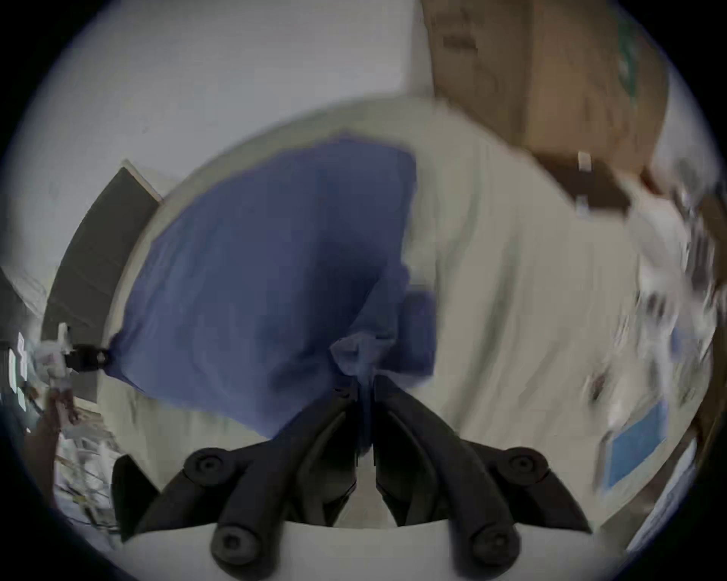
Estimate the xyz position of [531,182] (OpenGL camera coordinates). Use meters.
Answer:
(0.217, 0.140, -0.199)

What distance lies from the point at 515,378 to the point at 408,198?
0.638 ft

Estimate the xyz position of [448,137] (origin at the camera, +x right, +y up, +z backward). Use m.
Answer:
(0.137, 0.249, -0.273)

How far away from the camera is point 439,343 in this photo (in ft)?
0.497

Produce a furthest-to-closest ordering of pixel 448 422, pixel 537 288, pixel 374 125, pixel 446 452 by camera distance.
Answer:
pixel 374 125 → pixel 537 288 → pixel 448 422 → pixel 446 452

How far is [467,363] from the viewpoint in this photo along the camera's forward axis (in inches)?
5.49

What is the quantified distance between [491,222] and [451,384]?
160 mm

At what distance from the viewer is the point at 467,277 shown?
6.62 inches

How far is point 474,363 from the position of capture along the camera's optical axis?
13.8 centimetres

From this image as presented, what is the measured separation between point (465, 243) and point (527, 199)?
11.7cm

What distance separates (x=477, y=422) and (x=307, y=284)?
0.571 ft

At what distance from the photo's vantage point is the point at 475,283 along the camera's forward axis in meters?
0.164

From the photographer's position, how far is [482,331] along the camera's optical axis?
0.146 meters

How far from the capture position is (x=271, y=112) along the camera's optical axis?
0.529 metres

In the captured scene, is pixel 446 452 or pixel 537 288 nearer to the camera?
pixel 446 452

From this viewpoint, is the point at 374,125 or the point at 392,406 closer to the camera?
the point at 392,406

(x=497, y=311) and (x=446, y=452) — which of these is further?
(x=497, y=311)

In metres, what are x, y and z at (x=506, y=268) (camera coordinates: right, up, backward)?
(0.127, 0.020, -0.162)

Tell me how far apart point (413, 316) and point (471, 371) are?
0.060m

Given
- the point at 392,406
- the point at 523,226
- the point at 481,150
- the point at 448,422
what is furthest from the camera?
the point at 481,150

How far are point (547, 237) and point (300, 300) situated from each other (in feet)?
0.826

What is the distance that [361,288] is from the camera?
0.569ft

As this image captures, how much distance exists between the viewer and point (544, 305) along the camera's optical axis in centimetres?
13.9
